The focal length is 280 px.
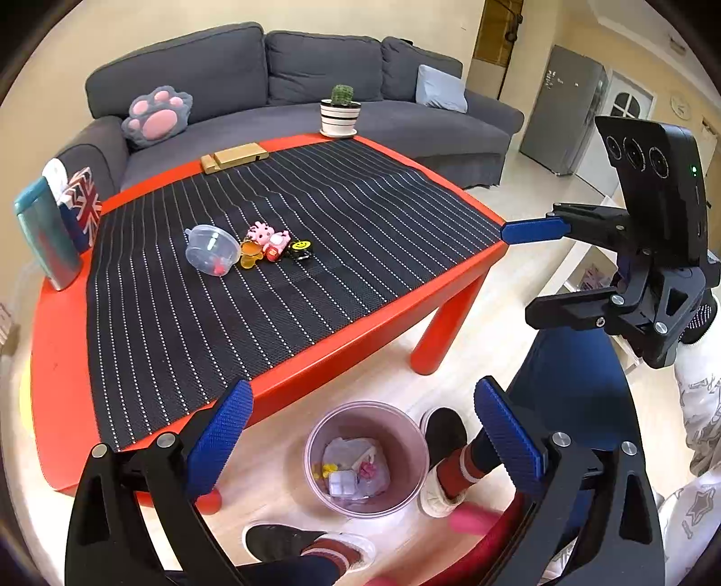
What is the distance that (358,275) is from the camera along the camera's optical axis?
0.928 ft

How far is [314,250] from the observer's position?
0.997 ft

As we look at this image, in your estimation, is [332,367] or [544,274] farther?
[544,274]

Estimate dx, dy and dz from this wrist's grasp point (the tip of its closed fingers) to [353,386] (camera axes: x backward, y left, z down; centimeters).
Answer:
(-57.2, 2.4, 17.5)

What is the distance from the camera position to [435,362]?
69.8 cm

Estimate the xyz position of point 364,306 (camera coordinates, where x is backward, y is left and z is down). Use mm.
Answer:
(-260, -1, 1)

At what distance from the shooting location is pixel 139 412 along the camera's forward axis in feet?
0.526

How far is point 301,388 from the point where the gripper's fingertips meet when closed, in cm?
11.6

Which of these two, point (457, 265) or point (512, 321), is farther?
point (512, 321)

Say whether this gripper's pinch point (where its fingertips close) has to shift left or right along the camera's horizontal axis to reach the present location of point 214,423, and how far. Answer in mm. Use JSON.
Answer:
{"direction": "left", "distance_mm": 49}

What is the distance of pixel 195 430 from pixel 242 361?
14.4 centimetres

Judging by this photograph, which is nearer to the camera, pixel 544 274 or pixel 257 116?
pixel 257 116

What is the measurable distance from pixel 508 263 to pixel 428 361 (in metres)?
0.741

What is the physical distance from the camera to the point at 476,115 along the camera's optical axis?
1440mm

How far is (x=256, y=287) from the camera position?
0.856ft

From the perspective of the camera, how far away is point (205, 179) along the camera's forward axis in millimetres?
399

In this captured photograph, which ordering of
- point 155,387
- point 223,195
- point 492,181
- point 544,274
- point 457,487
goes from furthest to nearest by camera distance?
point 492,181, point 544,274, point 457,487, point 223,195, point 155,387

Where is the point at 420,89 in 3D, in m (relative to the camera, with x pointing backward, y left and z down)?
(-1.226, -0.331, -1.257)

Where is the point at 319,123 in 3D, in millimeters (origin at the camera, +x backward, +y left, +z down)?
(-765, 143, -600)

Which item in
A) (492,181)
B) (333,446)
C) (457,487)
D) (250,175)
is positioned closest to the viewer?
(250,175)

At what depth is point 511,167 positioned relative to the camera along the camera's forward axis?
2.147m

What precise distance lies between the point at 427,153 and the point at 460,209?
32.86 inches

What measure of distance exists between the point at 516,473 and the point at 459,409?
69.7cm

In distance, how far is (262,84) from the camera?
87.9 cm

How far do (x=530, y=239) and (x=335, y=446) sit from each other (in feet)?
1.839

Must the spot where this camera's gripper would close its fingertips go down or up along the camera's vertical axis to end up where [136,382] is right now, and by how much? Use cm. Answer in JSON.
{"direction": "down", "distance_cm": 3.2}

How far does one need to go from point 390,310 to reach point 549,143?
3652 millimetres
